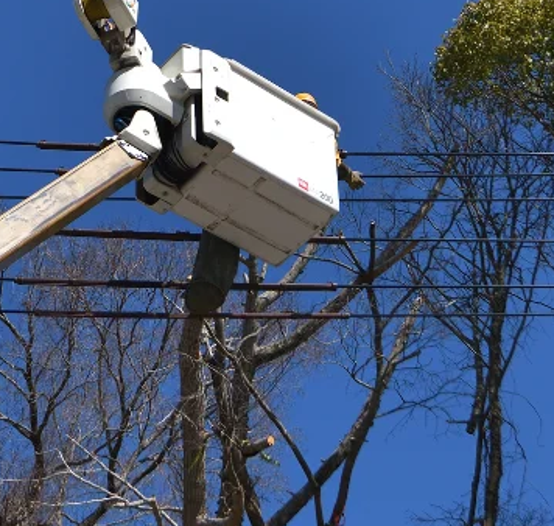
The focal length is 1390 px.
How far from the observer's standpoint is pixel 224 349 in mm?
14517

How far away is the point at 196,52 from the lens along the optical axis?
6.94 m

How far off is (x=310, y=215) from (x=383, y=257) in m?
11.2

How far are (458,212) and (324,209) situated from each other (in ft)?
35.9

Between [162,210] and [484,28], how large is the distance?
11220 millimetres

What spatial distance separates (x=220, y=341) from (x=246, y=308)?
1.15m

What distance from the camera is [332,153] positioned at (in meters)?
7.24

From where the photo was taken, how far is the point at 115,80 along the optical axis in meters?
6.90

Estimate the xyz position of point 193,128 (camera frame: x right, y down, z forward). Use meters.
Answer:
(-0.41, -0.65, 6.80)

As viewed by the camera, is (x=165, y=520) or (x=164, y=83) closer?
(x=164, y=83)

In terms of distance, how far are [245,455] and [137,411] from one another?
9.61 ft

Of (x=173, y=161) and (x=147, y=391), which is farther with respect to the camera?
(x=147, y=391)

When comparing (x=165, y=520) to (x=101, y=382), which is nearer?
(x=165, y=520)

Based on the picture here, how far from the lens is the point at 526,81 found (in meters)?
17.8

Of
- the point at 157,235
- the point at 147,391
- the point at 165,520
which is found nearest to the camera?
the point at 157,235

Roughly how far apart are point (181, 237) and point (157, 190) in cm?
164

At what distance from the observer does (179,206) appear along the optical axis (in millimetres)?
6890

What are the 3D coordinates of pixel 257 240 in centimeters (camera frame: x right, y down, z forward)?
(-10, -11, 693)

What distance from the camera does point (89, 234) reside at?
7980mm

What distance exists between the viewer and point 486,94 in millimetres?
17973

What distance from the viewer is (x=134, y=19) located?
23.1 feet

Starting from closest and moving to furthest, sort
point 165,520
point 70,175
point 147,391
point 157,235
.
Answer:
1. point 70,175
2. point 157,235
3. point 165,520
4. point 147,391

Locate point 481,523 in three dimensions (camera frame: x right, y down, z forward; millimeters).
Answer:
(2429, 3089, 16402)
